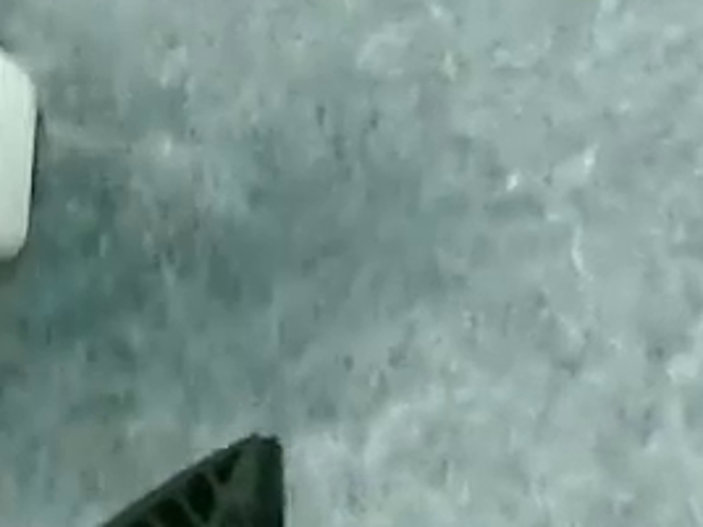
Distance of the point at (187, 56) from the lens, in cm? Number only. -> 18.8
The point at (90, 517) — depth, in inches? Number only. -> 7.0
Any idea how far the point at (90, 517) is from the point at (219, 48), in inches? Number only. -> 2.9
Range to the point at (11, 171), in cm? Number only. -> 17.7
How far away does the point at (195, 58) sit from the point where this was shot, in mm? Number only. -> 188
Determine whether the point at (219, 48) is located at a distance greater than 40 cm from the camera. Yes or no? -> No
